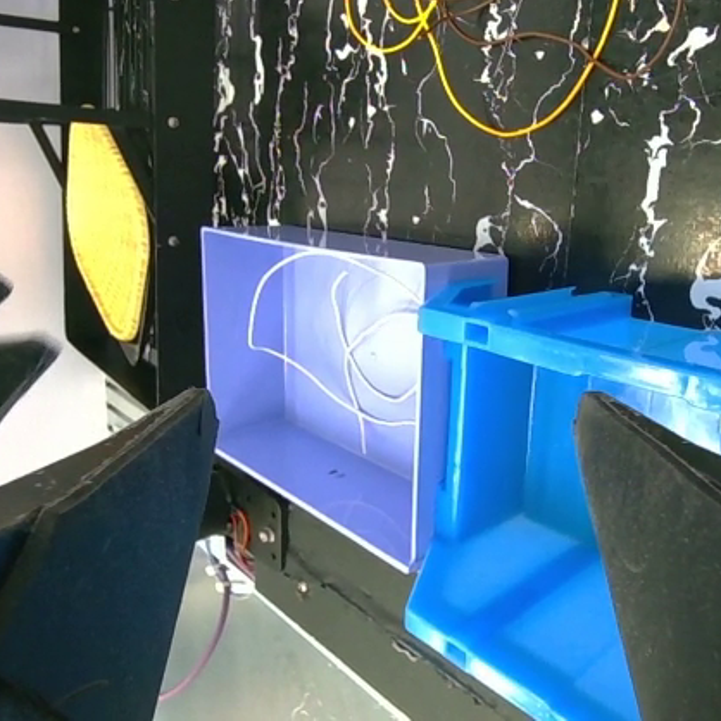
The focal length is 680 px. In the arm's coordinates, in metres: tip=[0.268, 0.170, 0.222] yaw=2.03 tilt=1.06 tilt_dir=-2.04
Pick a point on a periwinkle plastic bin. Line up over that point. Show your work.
Periwinkle plastic bin: pixel (347, 437)
Where the gripper would land: (618, 353)
Gap right in the picture: about -0.276 m
Gap up in the picture: about -0.105 m
Picture right, in the arm's axes = (cos(yaw), sin(yaw)) = (cos(2.03), sin(2.03)) = (-0.443, 0.896)
Picture up, in the arm's axes = (-sin(yaw), cos(yaw)) = (-0.896, -0.443)
Move = gap right * picture right + gap up * picture up = -0.276 * (-0.443, 0.896) + (-0.105) * (-0.896, -0.443) = (0.216, -0.201) m
Goal = tip + move = (0.268, 0.170) + (0.216, -0.201) = (0.484, -0.031) m
Length of the move = sqrt(0.216^2 + (-0.201)^2) = 0.295 m
Lined up to begin with (within 0.02 m)? 0.295 >= 0.02, so no
